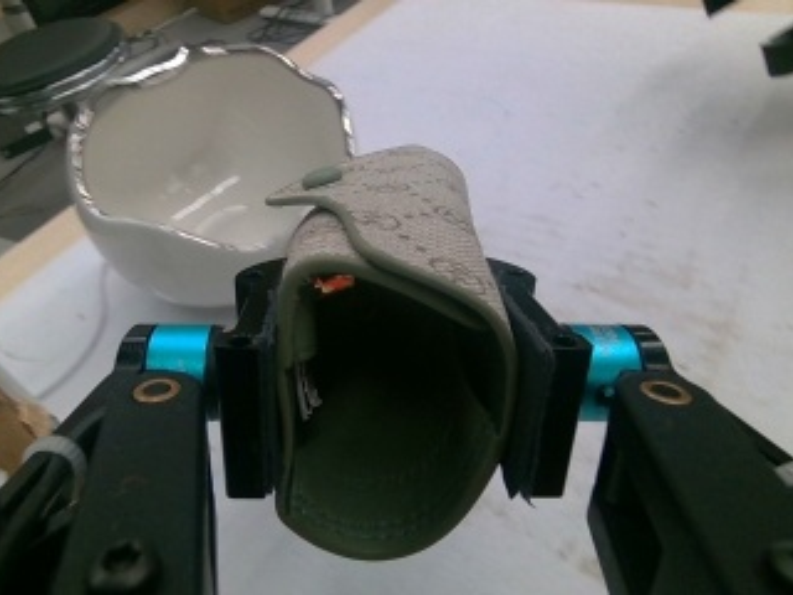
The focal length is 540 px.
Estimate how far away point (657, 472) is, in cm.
6.0
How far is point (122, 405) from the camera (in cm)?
7.0
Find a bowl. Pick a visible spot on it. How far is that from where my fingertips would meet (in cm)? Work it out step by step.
Where the fingertips would meet: pixel (378, 333), depth ≈ 11.4 cm
Bowl: pixel (199, 132), depth ≈ 29.3 cm
Ahead = object depth - fingertip depth = 29.3 - 11.4 = 17.9 cm
Right of the fingertips ≈ -8.2 cm
Down from the fingertips ≈ -9.7 cm
Total distance = √(ahead² + right² + down²) = √(17.9² + (-8.2)² + (-9.7)²) = 21.9 cm
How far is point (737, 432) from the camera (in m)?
0.06
